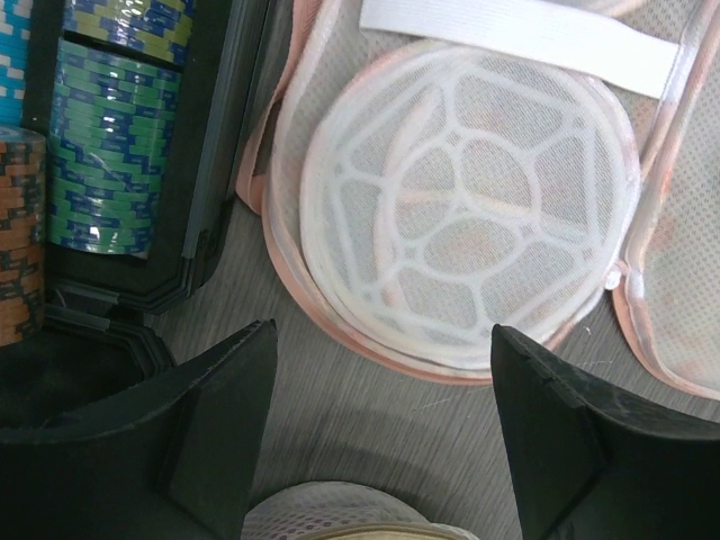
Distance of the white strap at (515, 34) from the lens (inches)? 8.2 in.
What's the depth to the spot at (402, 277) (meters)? 0.228 m.
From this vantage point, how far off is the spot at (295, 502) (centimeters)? 25.5 cm.
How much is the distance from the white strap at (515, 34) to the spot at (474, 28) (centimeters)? 1.8 cm.
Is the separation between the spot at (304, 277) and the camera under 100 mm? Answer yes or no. No.
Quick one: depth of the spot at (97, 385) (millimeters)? 202 mm.
